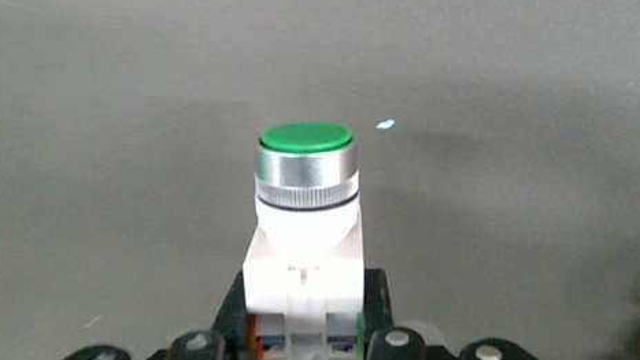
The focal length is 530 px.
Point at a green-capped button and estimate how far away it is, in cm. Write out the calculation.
Pixel: (296, 137)
Opposite edges: (261, 137), (351, 137)
Apparent size = 351 − 261 = 90 px
Physical size ≈ 2.5 cm
Depth = focal length × physical size ÷ apparent size = 530 × 2.5 ÷ 90 = 14.7 cm
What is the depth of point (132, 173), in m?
0.24
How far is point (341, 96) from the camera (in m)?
0.23
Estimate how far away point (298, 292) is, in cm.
13.6
